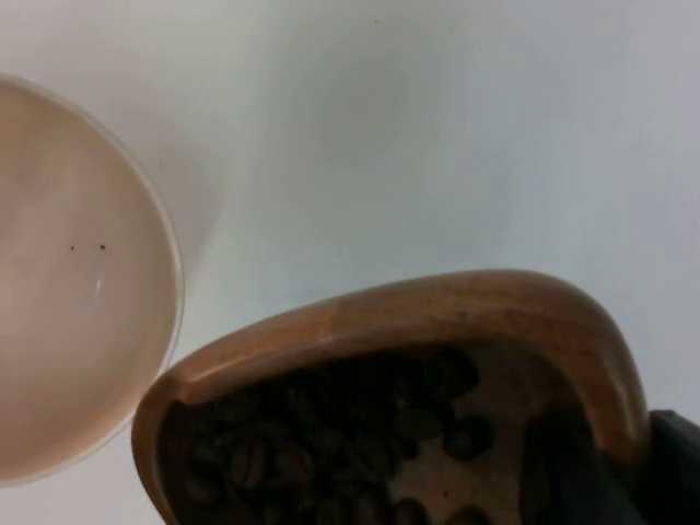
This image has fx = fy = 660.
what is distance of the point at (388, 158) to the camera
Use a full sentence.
The camera is separated from the point at (388, 158) by 360 mm.
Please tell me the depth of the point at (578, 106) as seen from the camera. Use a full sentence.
The distance from the camera to the point at (578, 106) is 367 mm.
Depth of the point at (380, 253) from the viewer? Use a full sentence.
Seen from the camera, the point at (380, 253) lies at a depth of 359 mm.
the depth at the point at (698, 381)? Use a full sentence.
As far as I can tell, the point at (698, 381) is 368 mm from the camera.
